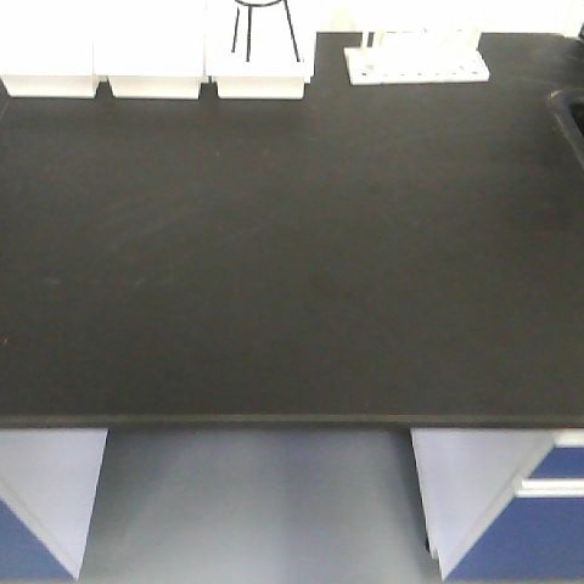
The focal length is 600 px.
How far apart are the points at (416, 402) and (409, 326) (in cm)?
8.8
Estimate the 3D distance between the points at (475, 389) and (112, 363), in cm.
36.5
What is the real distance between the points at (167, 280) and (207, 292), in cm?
5.1
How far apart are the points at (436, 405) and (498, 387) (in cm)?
7.1
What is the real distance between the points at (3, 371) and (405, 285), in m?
0.435
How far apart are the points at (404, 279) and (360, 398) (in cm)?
16.2
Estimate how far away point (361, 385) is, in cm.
60.2
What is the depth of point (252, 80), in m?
0.879
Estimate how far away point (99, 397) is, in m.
0.590
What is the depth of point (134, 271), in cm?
69.4
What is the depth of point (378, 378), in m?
0.602
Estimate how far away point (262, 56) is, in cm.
100.1
